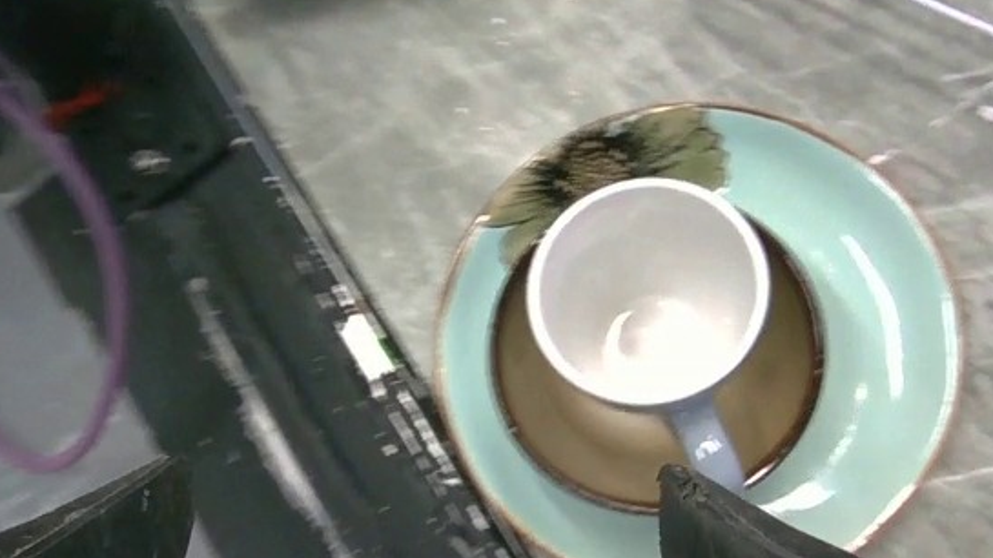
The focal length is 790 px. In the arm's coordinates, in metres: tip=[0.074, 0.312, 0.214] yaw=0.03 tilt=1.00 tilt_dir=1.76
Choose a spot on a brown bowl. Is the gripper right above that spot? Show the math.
Brown bowl: pixel (598, 445)
Spot straight below the gripper: (528, 473)
Gap right in the picture ≈ 0.023 m
Gap up in the picture ≈ 0.009 m
Picture right, in the arm's axes = (cos(yaw), sin(yaw)) = (cos(0.03), sin(0.03)) = (1.000, 0.030)
Picture up, in the arm's axes = (-sin(yaw), cos(yaw)) = (-0.030, 1.000)
Move = gap right × picture right + gap up × picture up = 0.023 × (1.000, 0.030) + 0.009 × (-0.030, 1.000) = (0.023, 0.010) m
Goal = tip + move = (0.074, 0.312) + (0.023, 0.010) = (0.097, 0.322) m
Distance to move = √(0.023² + 0.010²) = 0.025 m
Lined up (within 0.02 m)? 0.025 ≥ 0.02, so no
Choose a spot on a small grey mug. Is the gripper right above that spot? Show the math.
Small grey mug: pixel (647, 278)
Spot straight below the gripper: (528, 473)
Gap right in the picture ≈ 0.042 m
Gap up in the picture ≈ 0.070 m
Picture right, in the arm's axes = (cos(yaw), sin(yaw)) = (cos(0.03), sin(0.03)) = (1.000, 0.030)
Picture up, in the arm's axes = (-sin(yaw), cos(yaw)) = (-0.030, 1.000)
Move = gap right × picture right + gap up × picture up = 0.042 × (1.000, 0.030) + 0.070 × (-0.030, 1.000) = (0.040, 0.071) m
Goal = tip + move = (0.074, 0.312) + (0.040, 0.071) = (0.114, 0.383) m
Distance to move = √(0.040² + 0.071²) = 0.081 m
Lined up (within 0.02 m)? 0.081 ≥ 0.02, so no
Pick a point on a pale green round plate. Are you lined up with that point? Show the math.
Pale green round plate: pixel (851, 232)
Spot straight below the gripper: (528, 473)
Gap right in the picture ≈ 0.121 m
Gap up in the picture ≈ 0.093 m
Picture right, in the arm's axes = (cos(yaw), sin(yaw)) = (cos(0.03), sin(0.03)) = (1.000, 0.030)
Picture up, in the arm's axes = (-sin(yaw), cos(yaw)) = (-0.030, 1.000)
Move = gap right × picture right + gap up × picture up = 0.121 × (1.000, 0.030) + 0.093 × (-0.030, 1.000) = (0.118, 0.097) m
Goal = tip + move = (0.074, 0.312) + (0.118, 0.097) = (0.192, 0.409) m
Distance to move = √(0.118² + 0.097²) = 0.153 m
Lined up (within 0.02 m)? 0.153 ≥ 0.02, so no
